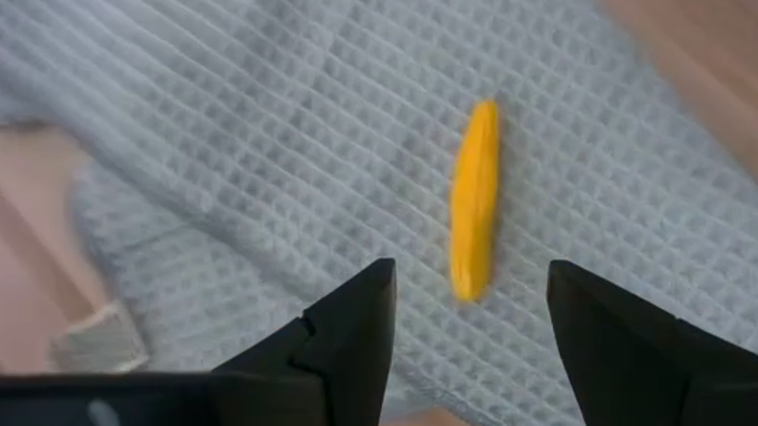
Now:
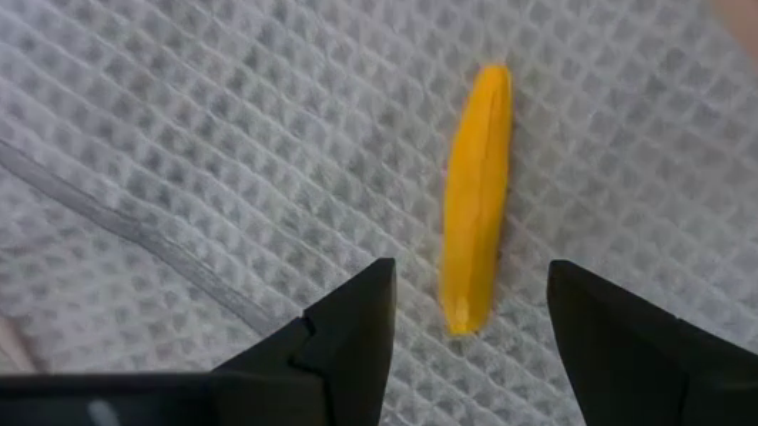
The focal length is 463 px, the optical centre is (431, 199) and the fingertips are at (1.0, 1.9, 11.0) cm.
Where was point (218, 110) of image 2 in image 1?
[283, 140]
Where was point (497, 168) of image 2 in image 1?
[490, 177]
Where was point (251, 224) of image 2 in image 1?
[307, 223]
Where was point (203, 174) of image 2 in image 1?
[271, 187]
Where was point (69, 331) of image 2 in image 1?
[167, 309]
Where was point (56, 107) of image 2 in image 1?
[170, 140]
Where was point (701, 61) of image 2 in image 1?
[637, 95]
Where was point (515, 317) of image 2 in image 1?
[507, 290]
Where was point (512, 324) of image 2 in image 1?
[505, 295]
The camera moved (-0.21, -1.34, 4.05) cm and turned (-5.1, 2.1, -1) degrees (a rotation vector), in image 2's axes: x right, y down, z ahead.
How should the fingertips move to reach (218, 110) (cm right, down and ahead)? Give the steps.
In image 1: (283, 140)
Lens distortion: small
Corrected for the turn = (283, 140) rotated by (5.1, -2.1, 1) degrees = (263, 94)
Shift in x = 263 − 218 = 45 px
Pixels from centre = 263 − 431 = -168 px
Depth = (focal length × move right − pixels from centre × move ahead) ÷ shift = (463 × (-0.21) − (-168) × 4.05) ÷ 45 = (-97.23 − (-680.4)) ÷ 45 = 583.17 ÷ 45 = 13.0 cm
Right of the camera = (x − centre x) × depth ÷ focal length = (218 − 431) × 13.0 ÷ 463 = -6.0 cm
Down from the camera = (y − centre y) × depth ÷ focal length = (110 − 199) × 13.0 ÷ 463 = -2.5 cm
From the fingertips = (right, down, depth) − fingertips = (-6.0, -2.5, 13.0) − (1.0, 1.9, 11.0) = (-7.0, -4.4, 2.0) cm
Is that point where the fingertips would close? no
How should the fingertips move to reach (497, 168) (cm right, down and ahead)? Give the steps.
In image 1: (490, 177)
Lens distortion: small
Corrected for the turn = (490, 177) rotated by (5.1, -2.1, 1) degrees = (474, 136)
Shift in y = 136 − 168 = -32 px
Pixels from centre = 136 − 199 = -63 px
Depth = (focal length × move down − pixels from centre × move ahead) ÷ shift = (463 × (-1.34) − (-63) × 4.05) ÷ (-32) = (-620.42 − (-255.15)) ÷ (-32) = -365.27 ÷ (-32) = 11.4 cm
Right of the camera = (x − centre x) × depth ÷ focal length = (497 − 431) × 11.4 ÷ 463 = 1.6 cm
Down from the camera = (y − centre y) × depth ÷ focal length = (168 − 199) × 11.4 ÷ 463 = -0.8 cm
From the fingertips = (right, down, depth) − fingertips = (1.6, -0.8, 11.4) − (1.0, 1.9, 11.0) = (0.6, -2.7, 0.4) cm
Is that point where the fingertips would close? no
